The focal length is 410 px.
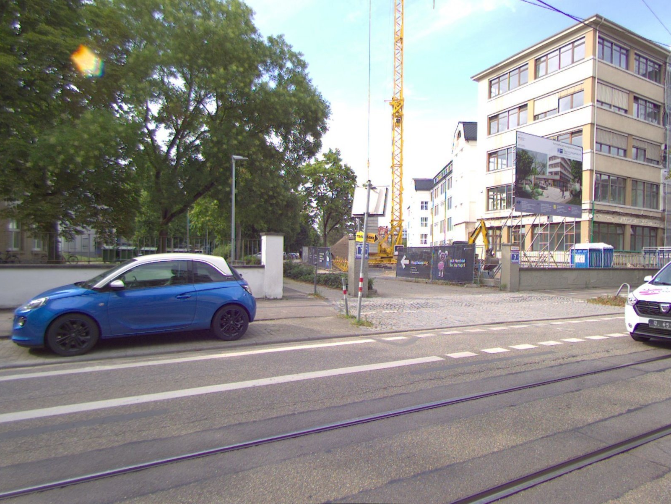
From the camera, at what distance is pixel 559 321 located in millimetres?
9511

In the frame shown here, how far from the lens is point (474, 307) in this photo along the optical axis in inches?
483

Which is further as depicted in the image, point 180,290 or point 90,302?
point 180,290

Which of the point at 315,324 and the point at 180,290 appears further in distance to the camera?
the point at 315,324

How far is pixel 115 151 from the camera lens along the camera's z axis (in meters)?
15.6

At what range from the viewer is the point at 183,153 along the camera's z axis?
17902mm

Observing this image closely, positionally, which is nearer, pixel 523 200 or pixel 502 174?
pixel 523 200

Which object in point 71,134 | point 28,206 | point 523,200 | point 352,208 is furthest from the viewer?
point 523,200

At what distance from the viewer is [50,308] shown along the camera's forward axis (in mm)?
6218

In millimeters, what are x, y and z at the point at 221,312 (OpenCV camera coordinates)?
(-2028, 1039, 7498)

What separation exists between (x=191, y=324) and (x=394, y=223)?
3674 cm

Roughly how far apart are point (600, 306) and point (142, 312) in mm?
13166

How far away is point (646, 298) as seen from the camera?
758cm

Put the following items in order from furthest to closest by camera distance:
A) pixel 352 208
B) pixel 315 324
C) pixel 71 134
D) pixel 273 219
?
pixel 273 219 → pixel 71 134 → pixel 352 208 → pixel 315 324

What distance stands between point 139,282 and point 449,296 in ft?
33.5

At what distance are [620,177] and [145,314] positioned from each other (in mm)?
43108

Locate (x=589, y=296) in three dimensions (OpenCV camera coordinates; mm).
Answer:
(9572, 1617, 14971)

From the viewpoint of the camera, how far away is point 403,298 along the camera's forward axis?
13158mm

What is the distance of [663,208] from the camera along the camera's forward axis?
38809mm

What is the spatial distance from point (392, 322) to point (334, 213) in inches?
1448

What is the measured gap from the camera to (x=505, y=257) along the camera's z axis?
56.5ft

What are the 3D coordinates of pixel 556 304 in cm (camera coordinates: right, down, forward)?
(718, 164, 1298)

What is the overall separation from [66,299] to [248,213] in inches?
799
